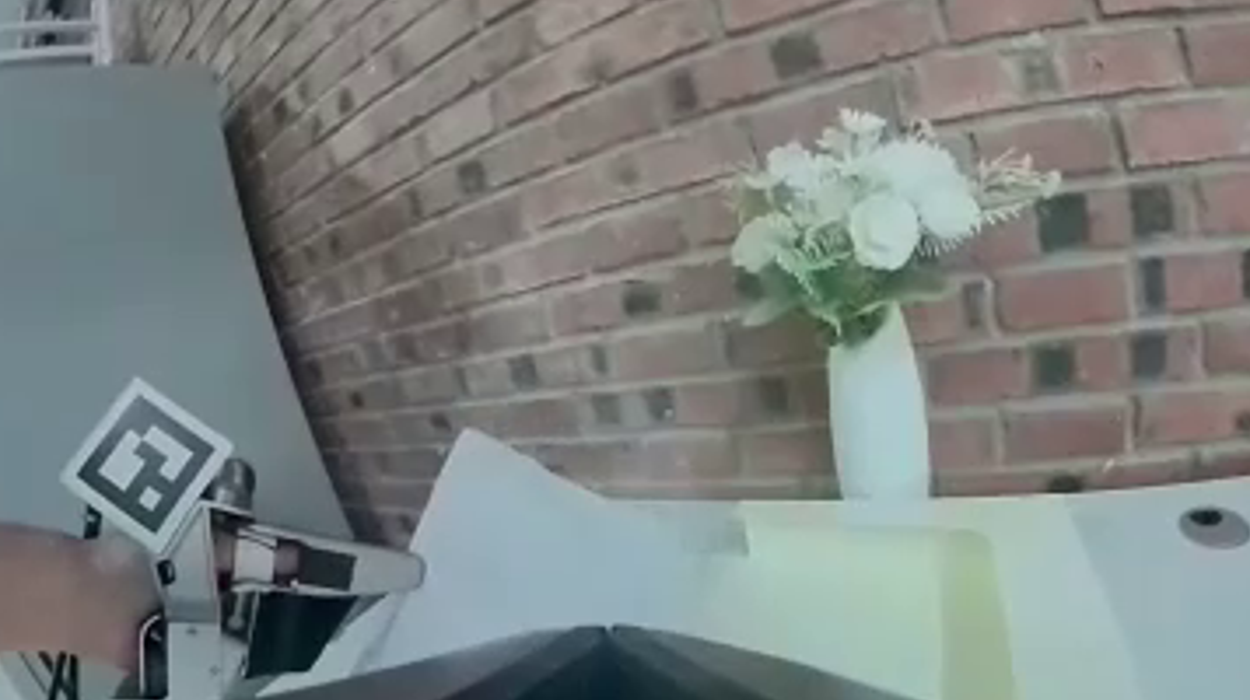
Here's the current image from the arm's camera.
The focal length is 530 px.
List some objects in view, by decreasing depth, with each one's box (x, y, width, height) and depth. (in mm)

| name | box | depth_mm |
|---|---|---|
| white flower vase | [826, 304, 105, 196] | 357 |
| white flower bouquet | [732, 112, 329, 234] | 273 |

